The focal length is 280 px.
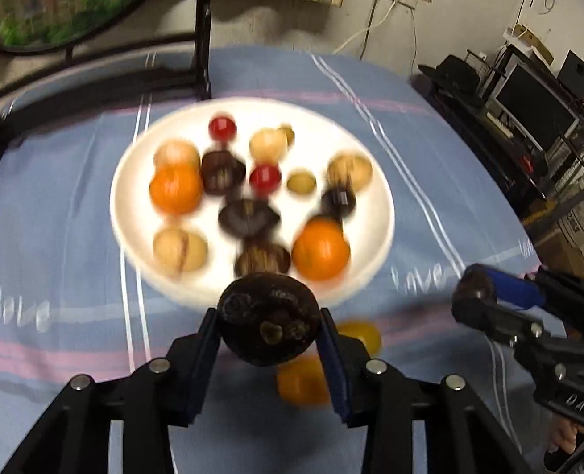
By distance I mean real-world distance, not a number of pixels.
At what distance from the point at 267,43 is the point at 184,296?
3.332 feet

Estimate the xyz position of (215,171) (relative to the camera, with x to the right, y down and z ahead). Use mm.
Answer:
(-65, -56, 223)

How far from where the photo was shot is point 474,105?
83.9cm

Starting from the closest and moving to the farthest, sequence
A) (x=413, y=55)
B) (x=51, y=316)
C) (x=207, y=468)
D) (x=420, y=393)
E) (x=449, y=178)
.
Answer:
(x=420, y=393), (x=207, y=468), (x=51, y=316), (x=449, y=178), (x=413, y=55)

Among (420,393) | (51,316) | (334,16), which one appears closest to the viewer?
(420,393)

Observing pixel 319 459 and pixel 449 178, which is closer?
pixel 319 459

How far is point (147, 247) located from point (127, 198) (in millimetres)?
55

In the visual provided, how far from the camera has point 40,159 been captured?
0.733ft

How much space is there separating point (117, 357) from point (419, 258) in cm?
28.2

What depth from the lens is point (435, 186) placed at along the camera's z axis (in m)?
0.317

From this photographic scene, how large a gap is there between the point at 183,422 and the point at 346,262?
0.511 feet

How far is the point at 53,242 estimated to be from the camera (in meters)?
0.180

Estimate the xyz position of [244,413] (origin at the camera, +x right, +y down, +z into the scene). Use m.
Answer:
(-0.030, 0.121, 0.157)

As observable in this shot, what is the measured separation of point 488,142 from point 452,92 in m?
0.244

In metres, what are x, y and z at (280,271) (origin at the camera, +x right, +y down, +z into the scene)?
(-0.008, 0.024, 0.190)

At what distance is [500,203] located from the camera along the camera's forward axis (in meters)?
0.347

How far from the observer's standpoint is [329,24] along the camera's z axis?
2.660 ft

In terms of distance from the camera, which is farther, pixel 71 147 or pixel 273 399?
pixel 71 147

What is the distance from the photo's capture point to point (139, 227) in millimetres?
195

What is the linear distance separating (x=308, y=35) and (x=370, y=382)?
1116 mm

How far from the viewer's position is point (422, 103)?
0.466 meters

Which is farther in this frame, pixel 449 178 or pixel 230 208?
pixel 449 178

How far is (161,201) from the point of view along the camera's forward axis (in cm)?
19.8
